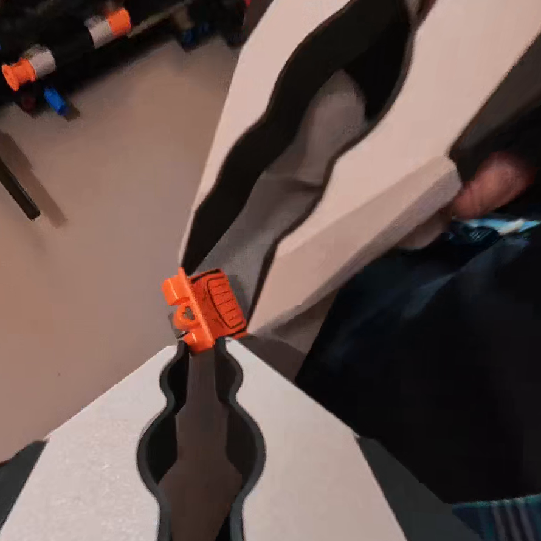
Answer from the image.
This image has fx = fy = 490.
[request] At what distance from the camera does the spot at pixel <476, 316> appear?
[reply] It's roughly 171 mm from the lens.
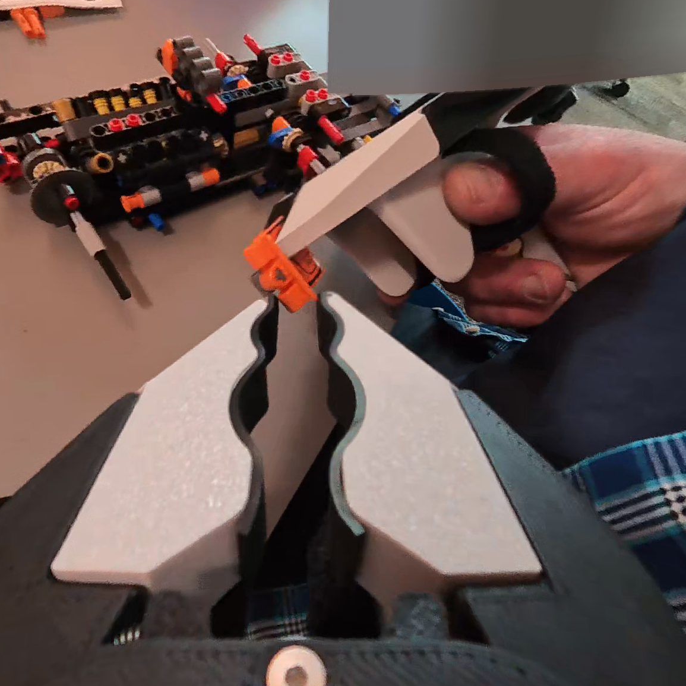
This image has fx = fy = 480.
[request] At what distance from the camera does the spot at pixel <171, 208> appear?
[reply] It's roughly 226 mm from the lens.
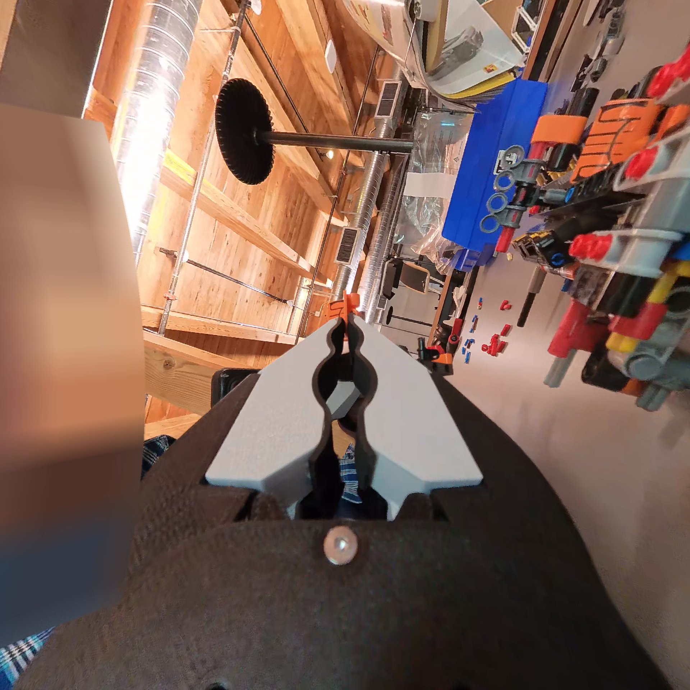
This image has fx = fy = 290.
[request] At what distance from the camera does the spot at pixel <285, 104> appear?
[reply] It's roughly 3820 mm from the lens.
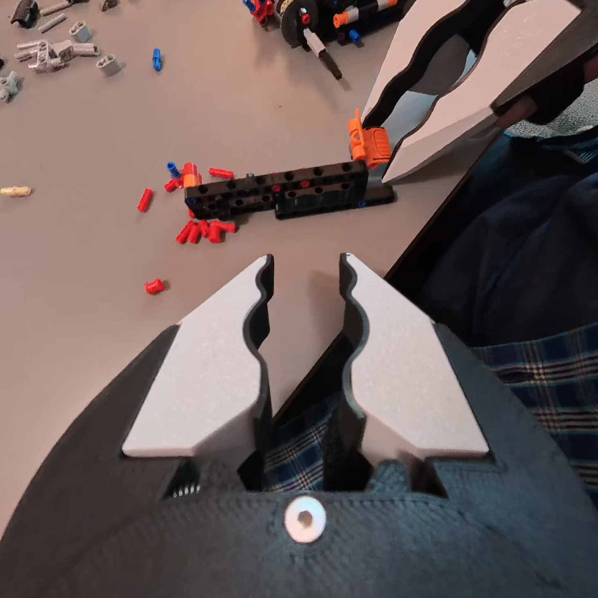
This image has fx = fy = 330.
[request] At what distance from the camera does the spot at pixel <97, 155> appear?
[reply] It's roughly 225 mm from the lens.
